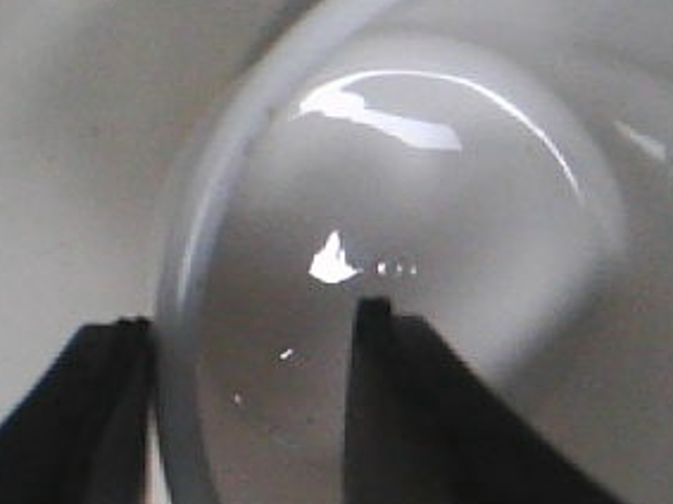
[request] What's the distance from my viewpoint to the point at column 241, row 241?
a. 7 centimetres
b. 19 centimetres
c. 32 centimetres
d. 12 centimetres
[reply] b.
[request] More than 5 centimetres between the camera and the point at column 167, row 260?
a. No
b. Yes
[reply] b.
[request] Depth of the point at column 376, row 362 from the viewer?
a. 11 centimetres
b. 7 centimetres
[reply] a.
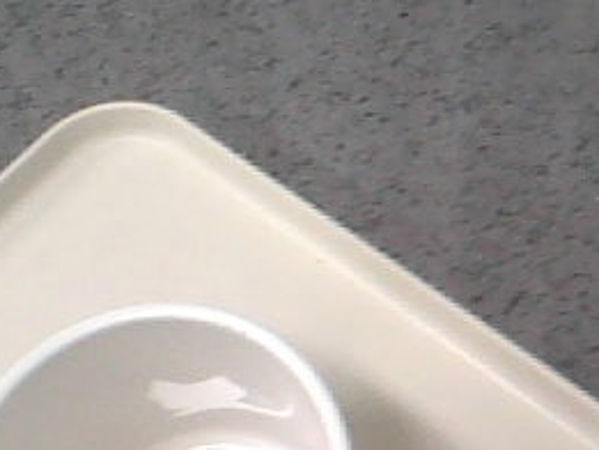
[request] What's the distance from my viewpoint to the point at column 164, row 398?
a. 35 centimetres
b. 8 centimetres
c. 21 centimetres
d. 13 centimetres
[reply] a.
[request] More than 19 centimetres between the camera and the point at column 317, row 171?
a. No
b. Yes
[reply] b.
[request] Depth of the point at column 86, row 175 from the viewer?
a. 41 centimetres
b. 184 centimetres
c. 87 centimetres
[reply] a.
